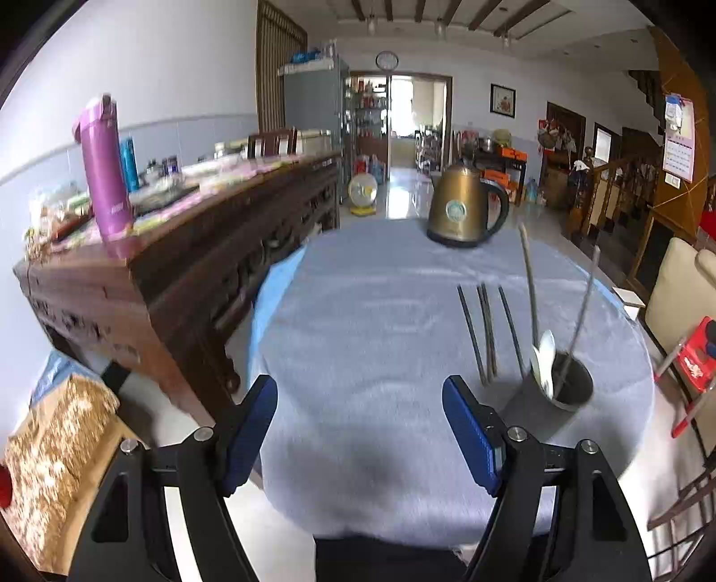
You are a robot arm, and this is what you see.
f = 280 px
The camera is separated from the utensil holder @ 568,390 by 8.8 inches.
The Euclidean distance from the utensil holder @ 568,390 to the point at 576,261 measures 108.9 inches.
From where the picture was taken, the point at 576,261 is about 82.0 inches away.
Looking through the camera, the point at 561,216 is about 135.3 inches away.
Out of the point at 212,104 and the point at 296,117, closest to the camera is the point at 212,104.
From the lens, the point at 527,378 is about 8.8 inches away.
